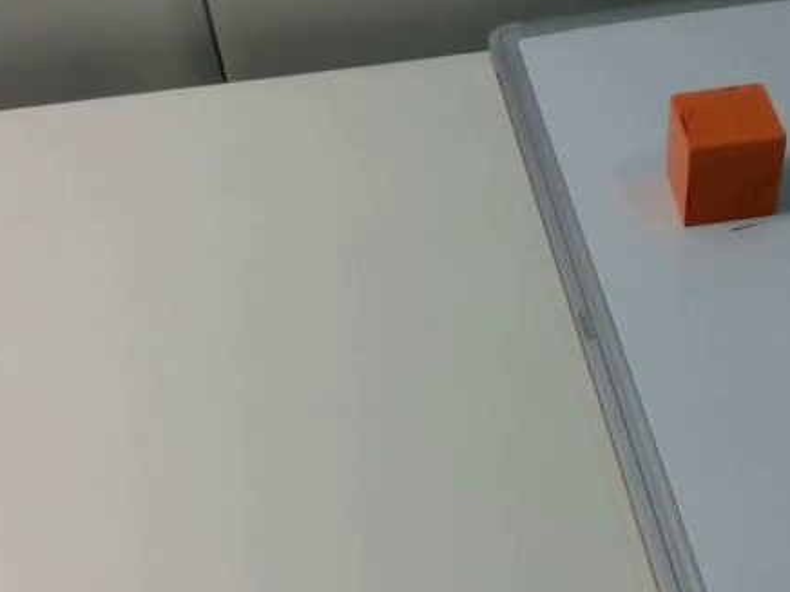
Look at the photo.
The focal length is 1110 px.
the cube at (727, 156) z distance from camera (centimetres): 56.9
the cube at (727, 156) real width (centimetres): 6.2
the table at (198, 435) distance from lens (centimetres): 53.8
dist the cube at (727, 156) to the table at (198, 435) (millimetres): 301
